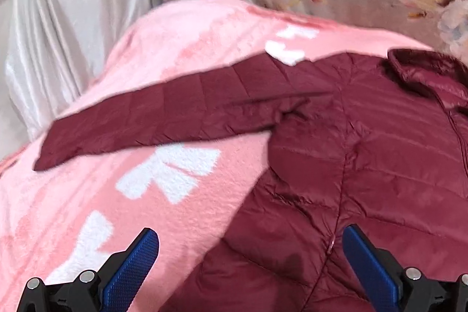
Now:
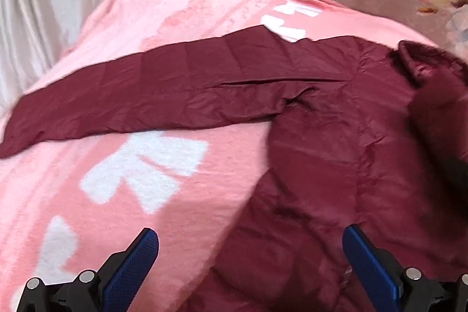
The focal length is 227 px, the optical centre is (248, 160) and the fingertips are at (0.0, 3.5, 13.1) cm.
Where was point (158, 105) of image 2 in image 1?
[180, 123]
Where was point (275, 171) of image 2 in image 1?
[272, 167]
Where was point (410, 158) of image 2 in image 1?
[394, 150]
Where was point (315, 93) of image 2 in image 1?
[308, 105]
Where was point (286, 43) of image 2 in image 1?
[285, 66]
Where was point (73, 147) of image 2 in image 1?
[109, 159]
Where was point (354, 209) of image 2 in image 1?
[339, 192]
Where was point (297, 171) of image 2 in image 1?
[290, 166]
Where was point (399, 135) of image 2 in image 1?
[384, 132]
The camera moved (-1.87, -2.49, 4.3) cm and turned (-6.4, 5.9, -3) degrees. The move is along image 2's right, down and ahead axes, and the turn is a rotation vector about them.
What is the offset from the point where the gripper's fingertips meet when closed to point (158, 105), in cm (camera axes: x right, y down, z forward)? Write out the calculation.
In image 1: (180, 123)
Lens distortion: too large to triangulate
Depth ~ 20.8 cm
Right of the camera ~ -8.9 cm
Down from the camera ~ -5.4 cm
From the fingertips = (right, down, depth) - fingertips = (-8.9, -5.4, 20.8) - (0.0, 3.5, 13.1) = (-8.9, -8.9, 7.7) cm
Would the fingertips close on that exact spot? no
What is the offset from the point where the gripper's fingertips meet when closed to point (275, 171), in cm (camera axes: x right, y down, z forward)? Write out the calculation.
In image 1: (272, 167)
Lens distortion: small
Corrected for the turn = (272, 167) rotated by (6.4, -5.9, 3) degrees = (249, 142)
Parallax in y = 142 - 171 = -29 px
Pixels from centre = 142 - 160 = -18 px
Depth = (focal length * move down - pixels from centre * move ahead) / parallax = (227 * (-2.49) - (-18) * 4.3) / (-29) = (-565.23 - (-77.4)) / (-29) = -487.83 / (-29) = 16.8 cm
Right of the camera = (x - centre x) * depth / focal length = (275 - 248) * 16.8 / 227 = 2.0 cm
Down from the camera = (y - centre y) * depth / focal length = (171 - 160) * 16.8 / 227 = 0.8 cm
From the fingertips = (right, down, depth) - fingertips = (2.0, 0.8, 16.8) - (0.0, 3.5, 13.1) = (2.0, -2.7, 3.7) cm
Would the fingertips close on that exact spot? no
